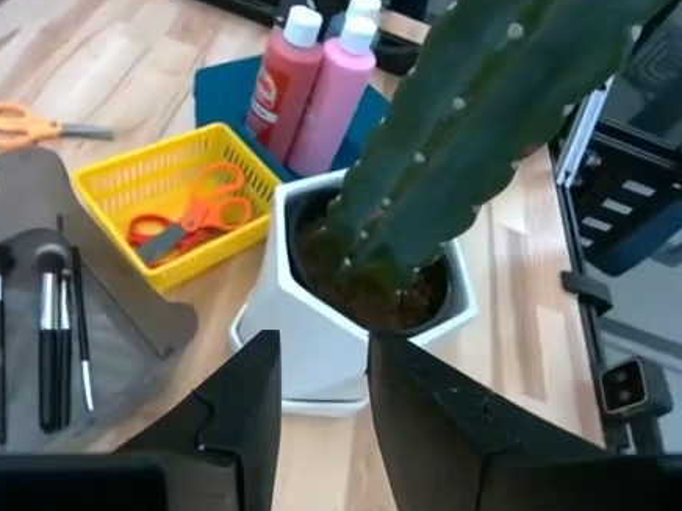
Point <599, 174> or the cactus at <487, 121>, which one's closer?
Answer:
The cactus at <487, 121>.
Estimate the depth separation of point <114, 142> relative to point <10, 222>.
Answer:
Approximately 0.110 meters.
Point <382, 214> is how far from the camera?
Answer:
Approximately 0.261 meters.
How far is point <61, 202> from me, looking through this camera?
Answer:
Approximately 0.374 meters.
